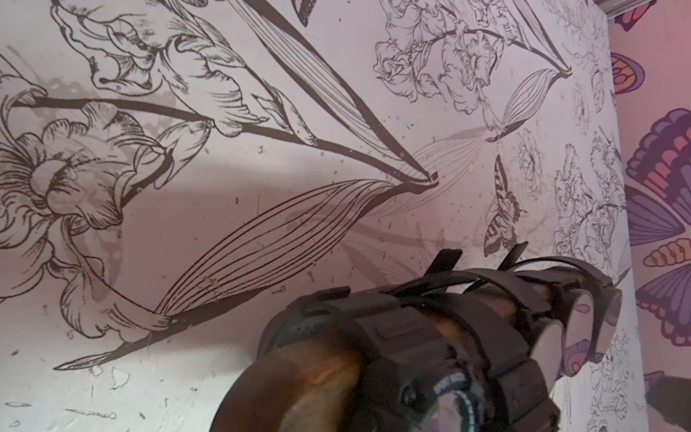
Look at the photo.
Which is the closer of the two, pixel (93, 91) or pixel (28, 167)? pixel (28, 167)
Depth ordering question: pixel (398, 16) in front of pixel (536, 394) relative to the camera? no
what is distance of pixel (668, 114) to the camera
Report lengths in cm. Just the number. 68.2
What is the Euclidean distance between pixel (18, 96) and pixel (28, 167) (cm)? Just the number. 2.5
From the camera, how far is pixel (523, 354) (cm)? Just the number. 16.2
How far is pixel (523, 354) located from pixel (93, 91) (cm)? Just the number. 19.0
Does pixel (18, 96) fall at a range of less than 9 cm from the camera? no
